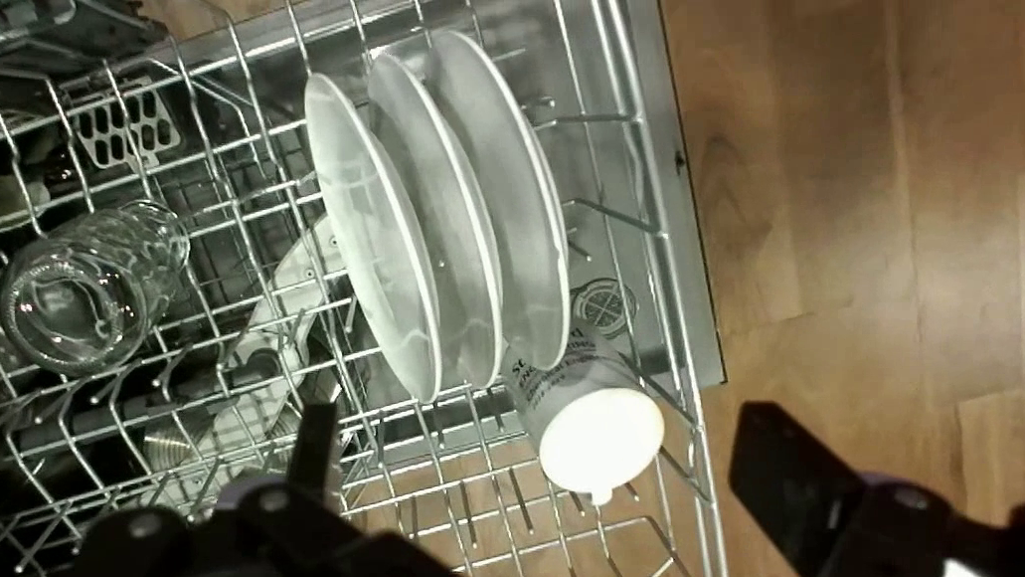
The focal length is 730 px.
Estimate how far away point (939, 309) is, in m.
1.164
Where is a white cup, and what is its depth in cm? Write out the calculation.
Position in the image: (593, 421)
Edges: (530, 436), (639, 387)
Apparent span = √((639 - 530)² + (436 - 387)²) = 120 px
Real span ≈ 7.3 cm
Depth = focal length × real span / apparent span = 730 × 7.3 / 120 = 44.4 cm
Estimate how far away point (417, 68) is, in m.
0.401
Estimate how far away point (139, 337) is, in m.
0.399
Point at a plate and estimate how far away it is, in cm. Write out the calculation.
Position in the image: (421, 142)
Edges: (392, 56), (496, 377)
Apparent span = √((496 - 392)² + (377 - 56)²) = 337 px
Real span ≈ 17.4 cm
Depth = focal length × real span / apparent span = 730 × 17.4 / 337 = 37.7 cm
